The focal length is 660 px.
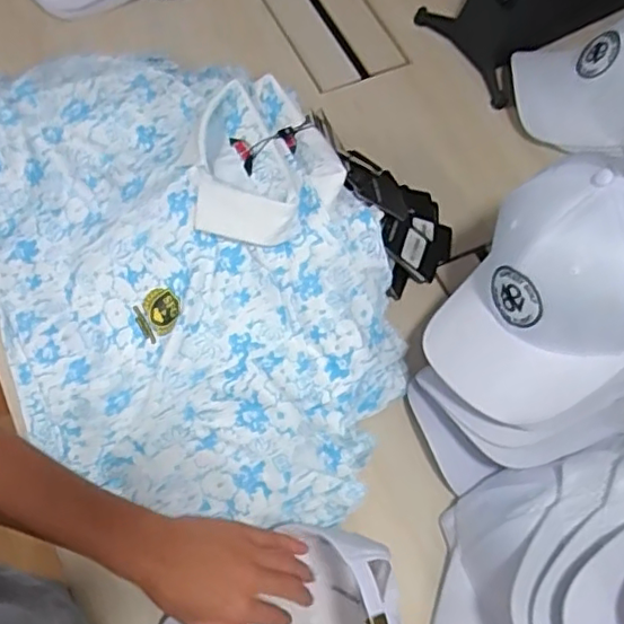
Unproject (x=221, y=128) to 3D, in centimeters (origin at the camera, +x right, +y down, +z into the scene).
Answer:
(-9.4, -18.7, 68.8)

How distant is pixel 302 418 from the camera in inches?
25.35

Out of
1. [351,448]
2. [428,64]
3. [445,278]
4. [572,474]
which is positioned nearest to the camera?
[572,474]

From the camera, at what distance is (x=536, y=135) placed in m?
0.942

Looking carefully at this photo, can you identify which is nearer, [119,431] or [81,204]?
[119,431]

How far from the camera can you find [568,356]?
0.603m

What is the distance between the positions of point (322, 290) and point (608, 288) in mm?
244

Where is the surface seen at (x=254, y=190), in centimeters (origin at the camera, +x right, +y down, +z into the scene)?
(-5.6, -11.5, 63.9)

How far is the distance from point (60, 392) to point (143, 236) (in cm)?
18.2

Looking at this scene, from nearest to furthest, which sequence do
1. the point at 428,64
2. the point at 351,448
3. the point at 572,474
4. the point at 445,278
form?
the point at 572,474
the point at 351,448
the point at 445,278
the point at 428,64

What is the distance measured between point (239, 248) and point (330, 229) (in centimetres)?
8.9

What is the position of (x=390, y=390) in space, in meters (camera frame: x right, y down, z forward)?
(0.085, 0.087, 0.727)

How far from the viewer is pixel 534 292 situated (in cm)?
58.0

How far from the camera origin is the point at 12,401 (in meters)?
0.686

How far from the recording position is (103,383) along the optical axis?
2.171 ft

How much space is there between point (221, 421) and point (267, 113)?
1.033 ft

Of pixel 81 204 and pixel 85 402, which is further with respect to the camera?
pixel 81 204

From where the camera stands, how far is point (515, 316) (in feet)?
1.969

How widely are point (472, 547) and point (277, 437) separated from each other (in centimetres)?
21.8

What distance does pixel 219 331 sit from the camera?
66.3 centimetres

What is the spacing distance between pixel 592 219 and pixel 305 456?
12.59 inches

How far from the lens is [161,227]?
0.658 metres

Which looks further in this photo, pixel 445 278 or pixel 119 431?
pixel 445 278
